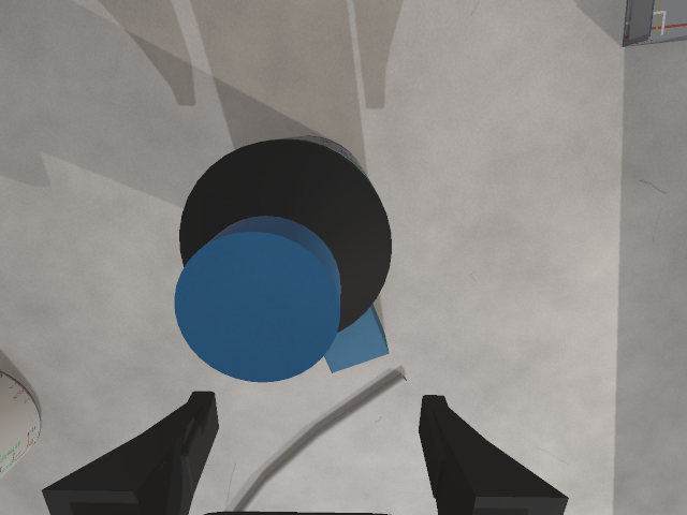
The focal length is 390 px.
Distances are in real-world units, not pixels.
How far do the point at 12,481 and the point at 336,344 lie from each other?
23.1 cm

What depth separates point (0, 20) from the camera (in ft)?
0.55

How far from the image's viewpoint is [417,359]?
0.725 feet

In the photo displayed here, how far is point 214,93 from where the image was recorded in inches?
7.02

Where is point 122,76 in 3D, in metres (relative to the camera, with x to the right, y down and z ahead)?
(-0.098, -0.081, 0.176)

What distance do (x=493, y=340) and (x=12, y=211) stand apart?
0.840 ft

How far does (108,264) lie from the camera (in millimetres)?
203

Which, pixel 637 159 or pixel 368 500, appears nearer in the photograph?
pixel 637 159

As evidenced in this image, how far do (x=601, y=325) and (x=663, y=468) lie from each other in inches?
4.54

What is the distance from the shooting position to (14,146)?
18.5cm

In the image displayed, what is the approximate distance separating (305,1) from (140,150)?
10.0cm

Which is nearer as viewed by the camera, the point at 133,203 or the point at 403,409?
the point at 133,203

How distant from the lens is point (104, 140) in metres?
0.18

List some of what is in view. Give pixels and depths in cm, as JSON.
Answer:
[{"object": "block", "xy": [357, 342], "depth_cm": 19.3}, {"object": "bottle", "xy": [278, 265], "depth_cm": 6.9}]

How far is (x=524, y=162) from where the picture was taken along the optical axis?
188 mm

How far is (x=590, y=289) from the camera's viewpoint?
0.21 m

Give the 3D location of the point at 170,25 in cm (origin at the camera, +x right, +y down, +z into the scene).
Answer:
(-7.5, -10.0, 17.0)

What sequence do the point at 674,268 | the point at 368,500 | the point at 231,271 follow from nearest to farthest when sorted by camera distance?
the point at 231,271 < the point at 674,268 < the point at 368,500
